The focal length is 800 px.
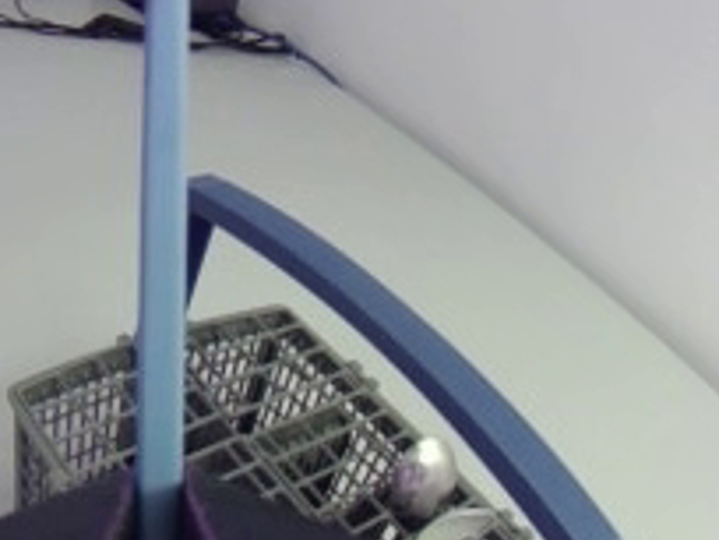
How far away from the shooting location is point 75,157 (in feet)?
2.258

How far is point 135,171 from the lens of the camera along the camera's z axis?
697 millimetres

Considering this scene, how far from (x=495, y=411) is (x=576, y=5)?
622 millimetres

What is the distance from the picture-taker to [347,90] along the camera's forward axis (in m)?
1.002

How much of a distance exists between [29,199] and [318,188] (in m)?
0.273

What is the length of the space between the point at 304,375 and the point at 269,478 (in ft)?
0.218

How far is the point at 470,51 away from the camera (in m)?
0.850

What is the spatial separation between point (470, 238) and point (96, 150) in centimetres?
36.3

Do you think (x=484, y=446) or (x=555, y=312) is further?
(x=555, y=312)

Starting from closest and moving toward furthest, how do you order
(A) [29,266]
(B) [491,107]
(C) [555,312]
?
1. (A) [29,266]
2. (C) [555,312]
3. (B) [491,107]

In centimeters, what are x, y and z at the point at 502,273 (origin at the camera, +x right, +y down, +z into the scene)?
(13.2, 0.3, 73.2)

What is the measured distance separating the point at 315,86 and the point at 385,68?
0.308ft

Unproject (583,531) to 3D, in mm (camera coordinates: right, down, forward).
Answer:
(62, 67, 199)

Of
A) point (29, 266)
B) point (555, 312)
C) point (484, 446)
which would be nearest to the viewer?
point (484, 446)

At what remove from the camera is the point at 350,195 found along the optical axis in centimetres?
76.9

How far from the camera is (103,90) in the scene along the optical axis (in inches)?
32.15

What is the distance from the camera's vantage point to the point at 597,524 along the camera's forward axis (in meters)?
0.203

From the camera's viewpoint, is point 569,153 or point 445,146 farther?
point 445,146

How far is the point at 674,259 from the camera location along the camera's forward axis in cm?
71.6

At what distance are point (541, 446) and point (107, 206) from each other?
0.503m

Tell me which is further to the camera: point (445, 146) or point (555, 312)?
point (445, 146)

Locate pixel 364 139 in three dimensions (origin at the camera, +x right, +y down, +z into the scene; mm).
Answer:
(8, -144, 886)

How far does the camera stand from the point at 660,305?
0.734 meters
